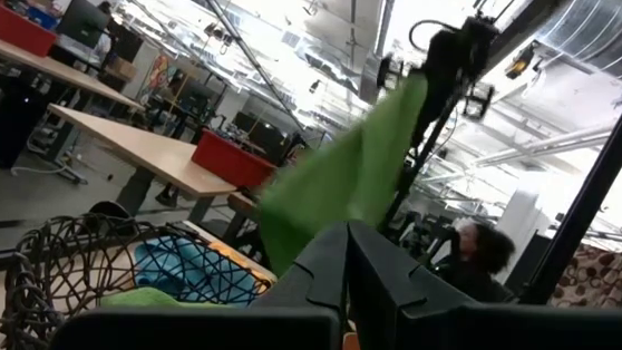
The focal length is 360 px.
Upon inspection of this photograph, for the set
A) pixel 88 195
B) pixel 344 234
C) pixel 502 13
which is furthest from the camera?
pixel 88 195

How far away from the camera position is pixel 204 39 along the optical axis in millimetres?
5666

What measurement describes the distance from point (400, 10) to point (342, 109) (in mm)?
2092

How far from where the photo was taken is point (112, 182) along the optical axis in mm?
3937

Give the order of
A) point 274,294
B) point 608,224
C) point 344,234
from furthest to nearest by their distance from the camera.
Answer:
point 608,224 > point 344,234 > point 274,294

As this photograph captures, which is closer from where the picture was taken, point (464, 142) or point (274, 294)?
point (274, 294)

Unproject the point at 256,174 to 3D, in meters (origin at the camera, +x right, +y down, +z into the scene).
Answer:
(-0.335, -0.003, 2.253)

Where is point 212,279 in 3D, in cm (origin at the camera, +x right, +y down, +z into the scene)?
(-14.9, 15.8, 54.9)

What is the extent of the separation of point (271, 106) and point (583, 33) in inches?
163.65

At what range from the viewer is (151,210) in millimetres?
3464

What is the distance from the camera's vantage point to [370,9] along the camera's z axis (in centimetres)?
450.2

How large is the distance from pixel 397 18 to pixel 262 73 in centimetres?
241.2

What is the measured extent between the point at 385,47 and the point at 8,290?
4930 mm

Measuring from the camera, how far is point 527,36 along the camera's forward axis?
6.955ft

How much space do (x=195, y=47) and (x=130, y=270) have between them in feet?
18.925

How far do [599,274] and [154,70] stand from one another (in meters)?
5.796

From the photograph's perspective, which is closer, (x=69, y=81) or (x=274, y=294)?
(x=274, y=294)

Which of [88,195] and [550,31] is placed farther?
[88,195]

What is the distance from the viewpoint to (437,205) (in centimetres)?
550.1

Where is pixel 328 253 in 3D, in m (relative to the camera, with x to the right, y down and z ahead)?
(0.004, 0.017, 0.079)

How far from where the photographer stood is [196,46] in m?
5.652

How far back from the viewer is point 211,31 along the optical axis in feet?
18.486

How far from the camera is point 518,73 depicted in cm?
364.5
